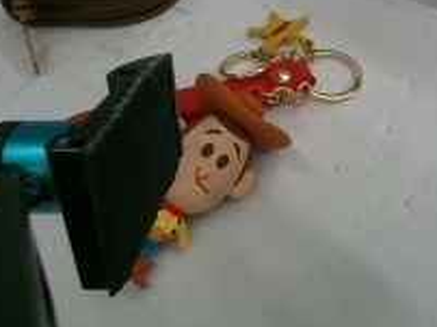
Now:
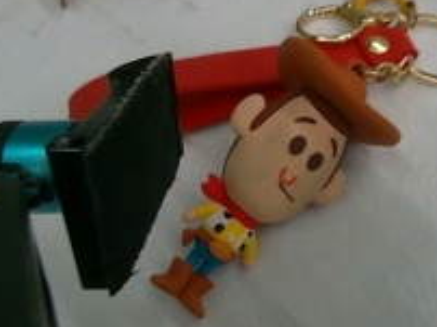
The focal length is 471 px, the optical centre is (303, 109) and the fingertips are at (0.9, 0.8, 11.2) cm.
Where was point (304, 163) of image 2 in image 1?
[213, 163]
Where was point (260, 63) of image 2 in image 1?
[187, 98]
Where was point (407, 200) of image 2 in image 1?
[307, 190]
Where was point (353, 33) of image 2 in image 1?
[263, 69]
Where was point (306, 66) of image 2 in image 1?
[211, 93]
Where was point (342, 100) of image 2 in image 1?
[239, 116]
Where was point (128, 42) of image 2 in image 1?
[89, 95]
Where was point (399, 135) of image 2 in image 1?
[289, 139]
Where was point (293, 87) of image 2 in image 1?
[206, 110]
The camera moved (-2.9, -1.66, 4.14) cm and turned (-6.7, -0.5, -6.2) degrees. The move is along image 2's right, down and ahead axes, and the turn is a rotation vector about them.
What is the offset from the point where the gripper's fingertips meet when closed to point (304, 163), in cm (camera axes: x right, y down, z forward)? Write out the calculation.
Match in image 1: (213, 163)
Lens distortion: small
With the camera's turn undone = (213, 163) rotated by (6.7, 0.5, 6.2) degrees = (215, 98)
Parallax in x = 215 − 304 = -89 px
Pixels from centre = 215 − 303 = -88 px
Depth = (focal length × move right − pixels from centre × move ahead) ÷ parallax = (471 × (-2.9) − (-88) × 4.14) ÷ (-89) = (-1365.9 − (-364.32)) ÷ (-89) = -1001.58 ÷ (-89) = 11.3 cm
Right of the camera = (x − centre x) × depth ÷ focal length = (304 − 303) × 11.3 ÷ 471 = 0.0 cm
Down from the camera = (y − centre y) × depth ÷ focal length = (163 − 109) × 11.3 ÷ 471 = 1.3 cm
From the fingertips = (right, down, depth) − fingertips = (0.0, 1.3, 11.3) − (0.9, 0.8, 11.2) = (-0.9, 0.5, 0.1) cm
Between the fingers? yes
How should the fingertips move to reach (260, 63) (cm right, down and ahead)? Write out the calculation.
Match in image 1: (187, 98)
Lens distortion: small
With the camera's turn undone = (187, 98) rotated by (6.7, 0.5, 6.2) degrees = (195, 30)
Parallax in x = 195 − 260 = -65 px
Pixels from centre = 195 − 303 = -108 px
Depth = (focal length × move right − pixels from centre × move ahead) ÷ parallax = (471 × (-2.9) − (-108) × 4.14) ÷ (-65) = (-1365.9 − (-447.12)) ÷ (-65) = -918.78 ÷ (-65) = 14.1 cm
Right of the camera = (x − centre x) × depth ÷ focal length = (260 − 303) × 14.1 ÷ 471 = -1.3 cm
Down from the camera = (y − centre y) × depth ÷ focal length = (63 − 109) × 14.1 ÷ 471 = -1.4 cm
From the fingertips = (right, down, depth) − fingertips = (-1.3, -1.4, 14.1) − (0.9, 0.8, 11.2) = (-2.2, -2.2, 2.9) cm
Between the fingers? no
